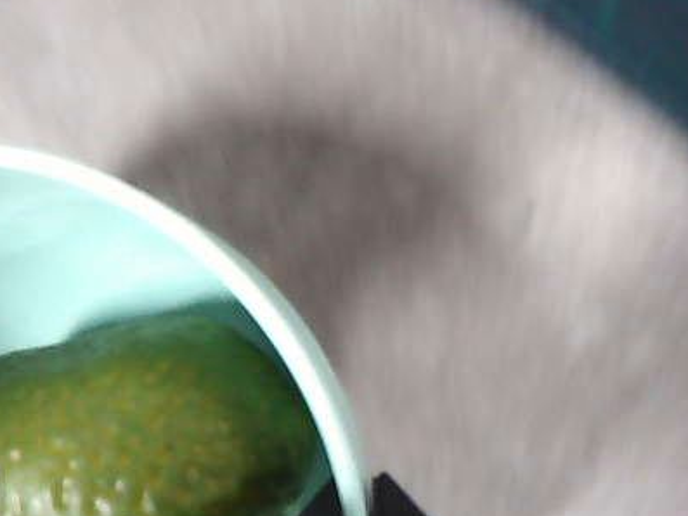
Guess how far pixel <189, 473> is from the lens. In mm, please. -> about 121 millimeters
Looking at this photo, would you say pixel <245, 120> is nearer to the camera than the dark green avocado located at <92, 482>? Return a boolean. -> false
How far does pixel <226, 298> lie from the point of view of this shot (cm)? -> about 14.7 centimeters
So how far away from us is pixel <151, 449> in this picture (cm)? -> about 12.1 centimeters
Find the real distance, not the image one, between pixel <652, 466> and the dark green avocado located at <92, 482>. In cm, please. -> about 10.7 centimeters
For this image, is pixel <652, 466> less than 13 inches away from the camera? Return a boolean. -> true
